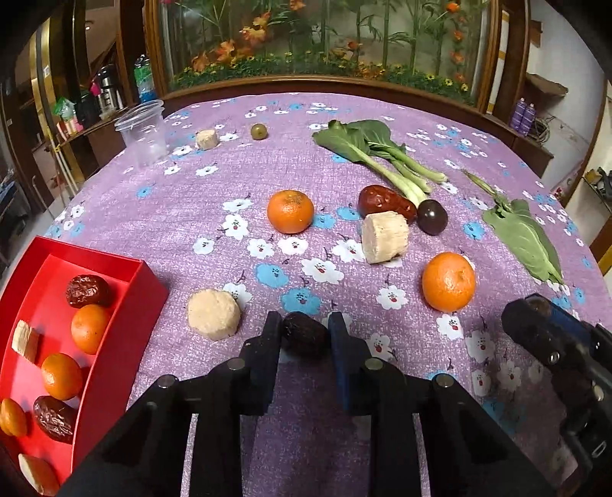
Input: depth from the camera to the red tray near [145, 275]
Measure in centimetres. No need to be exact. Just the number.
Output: 11
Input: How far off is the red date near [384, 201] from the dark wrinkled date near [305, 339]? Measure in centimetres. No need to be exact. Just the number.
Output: 11
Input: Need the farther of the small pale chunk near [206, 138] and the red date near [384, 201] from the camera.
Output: small pale chunk
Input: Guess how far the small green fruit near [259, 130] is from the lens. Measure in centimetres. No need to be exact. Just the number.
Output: 28
